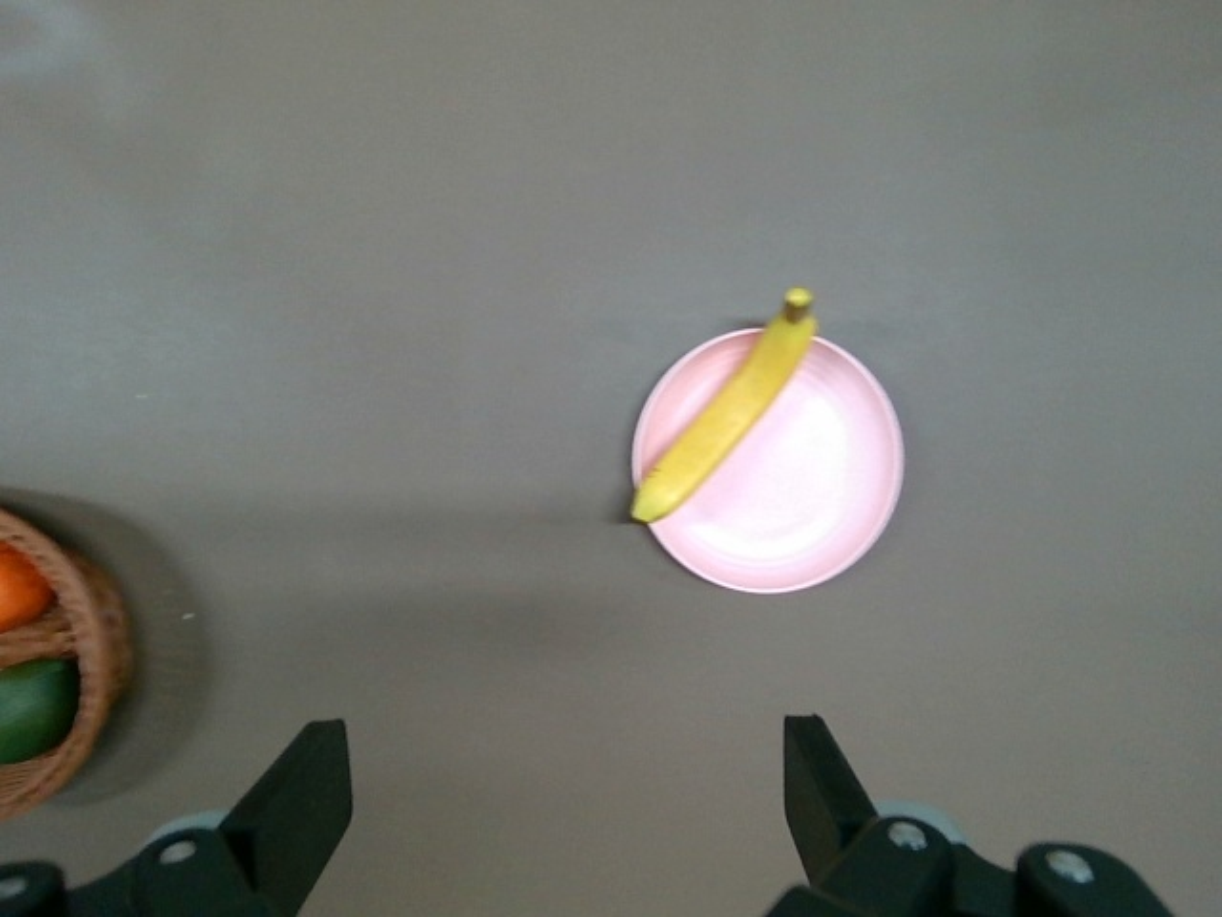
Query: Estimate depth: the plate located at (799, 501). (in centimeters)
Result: 56.7 centimeters.
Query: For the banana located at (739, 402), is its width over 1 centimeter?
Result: Yep.
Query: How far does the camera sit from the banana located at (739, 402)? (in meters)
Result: 0.522 meters.
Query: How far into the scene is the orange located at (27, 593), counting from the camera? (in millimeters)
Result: 534 millimeters.
